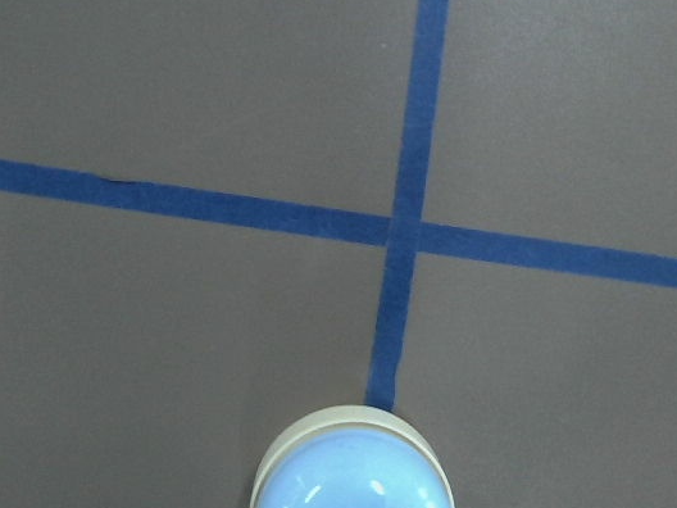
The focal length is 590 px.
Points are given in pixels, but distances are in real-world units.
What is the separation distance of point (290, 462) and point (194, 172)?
3.77 inches

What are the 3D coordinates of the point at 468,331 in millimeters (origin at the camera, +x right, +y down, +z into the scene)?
(43, 26, 198)

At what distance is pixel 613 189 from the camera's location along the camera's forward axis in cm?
19.8

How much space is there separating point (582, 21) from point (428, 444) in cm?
15.0

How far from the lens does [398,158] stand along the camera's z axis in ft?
0.641

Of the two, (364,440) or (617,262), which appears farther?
(617,262)

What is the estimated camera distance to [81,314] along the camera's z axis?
7.57 inches

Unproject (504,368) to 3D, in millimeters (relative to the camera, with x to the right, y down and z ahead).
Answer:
(55, 38, 199)

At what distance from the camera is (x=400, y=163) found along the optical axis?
19.6 cm

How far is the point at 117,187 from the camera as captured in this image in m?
0.192

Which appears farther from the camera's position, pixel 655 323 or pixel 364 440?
pixel 655 323

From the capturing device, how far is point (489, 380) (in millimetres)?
199

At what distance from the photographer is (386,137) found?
19.5cm

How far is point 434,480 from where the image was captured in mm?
178

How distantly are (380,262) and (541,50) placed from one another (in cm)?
8.8

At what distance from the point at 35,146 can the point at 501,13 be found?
0.520 ft

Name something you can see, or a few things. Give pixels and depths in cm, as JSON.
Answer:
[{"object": "bell", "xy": [349, 491], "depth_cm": 16.8}]
